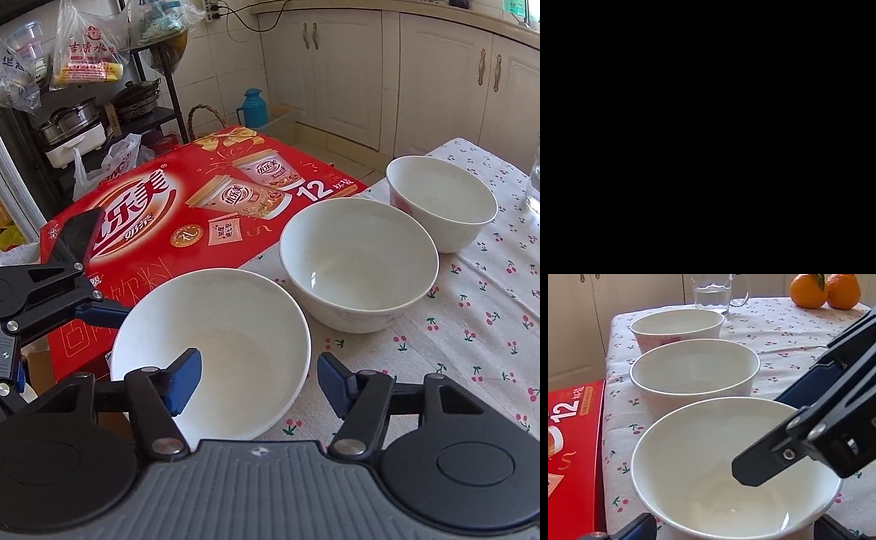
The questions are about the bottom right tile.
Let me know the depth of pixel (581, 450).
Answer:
Roughly 291 mm.
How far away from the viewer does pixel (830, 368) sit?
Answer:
Roughly 182 mm.
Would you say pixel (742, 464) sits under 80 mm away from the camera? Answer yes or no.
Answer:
No.
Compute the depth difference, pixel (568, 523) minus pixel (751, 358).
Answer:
Roughly -53 mm.
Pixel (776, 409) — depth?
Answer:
Roughly 188 mm.
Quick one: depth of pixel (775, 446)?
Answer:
Roughly 124 mm.
